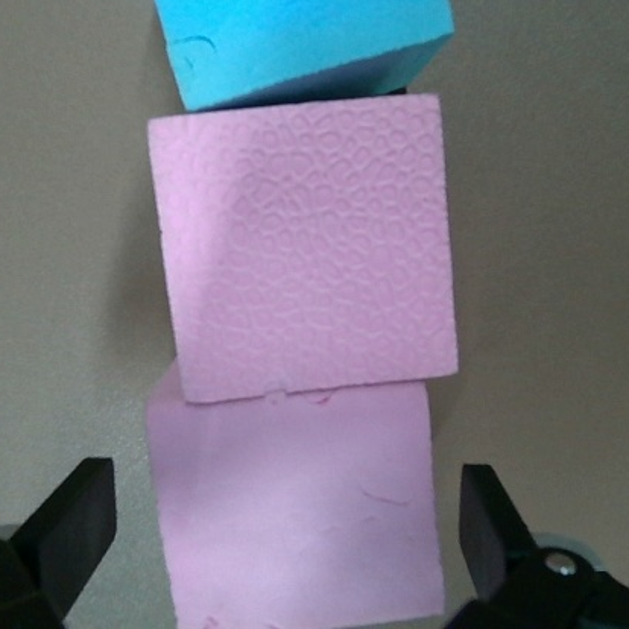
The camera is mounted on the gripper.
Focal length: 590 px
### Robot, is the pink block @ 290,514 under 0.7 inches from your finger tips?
No

